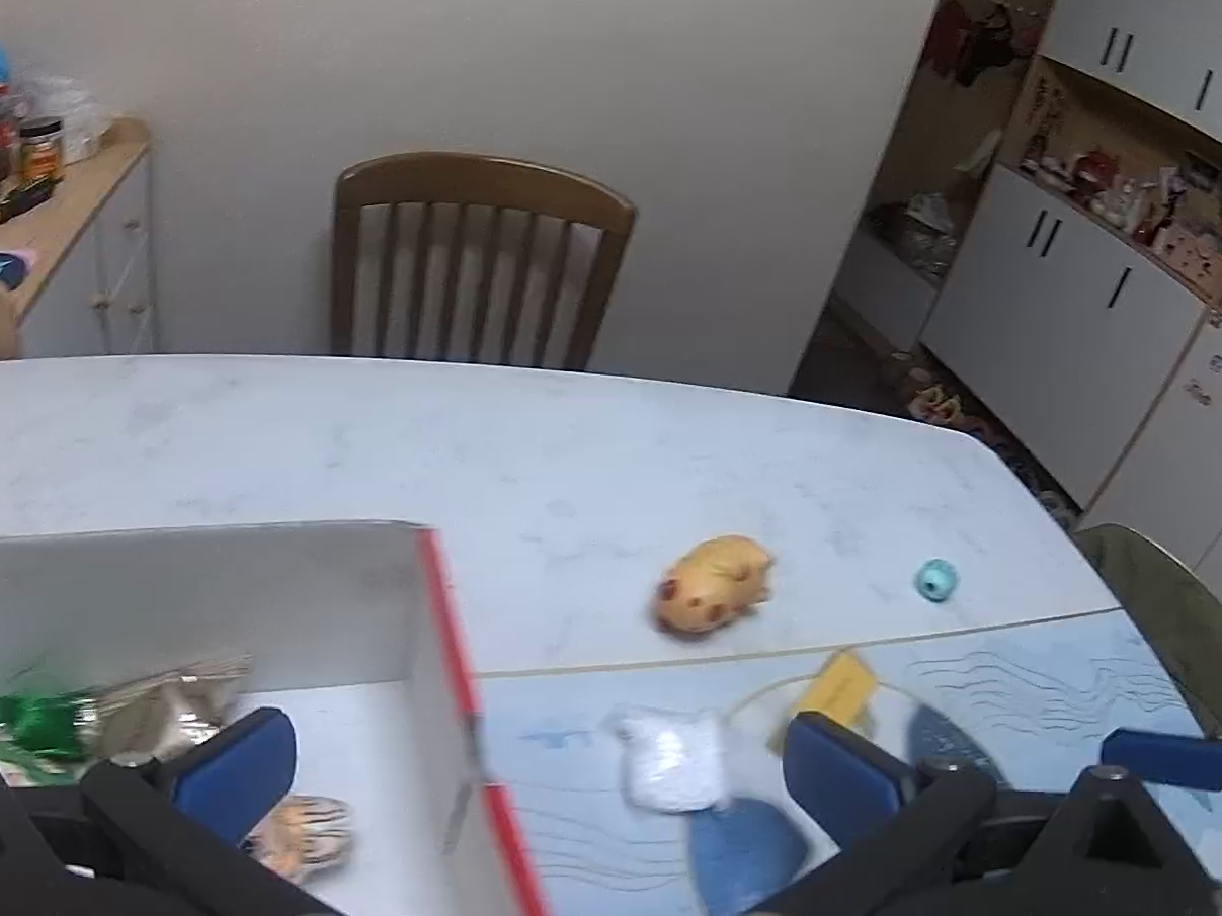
If the teal ball were slid straight up to the top edge of the photo, would it still be in the left half?
no
Which direction would be a mistaken instruction for sliding from the yellow plush toy over to the silver packet seen at x=175, y=712 in this image, right or left?
right
Counting sideways only, which of the yellow plush toy or the teal ball sits farther from the left side of the frame?
the teal ball
To slide the silver packet seen at x=175, y=712 away from the centre of the photo, which side of it should I push, right or left?
right
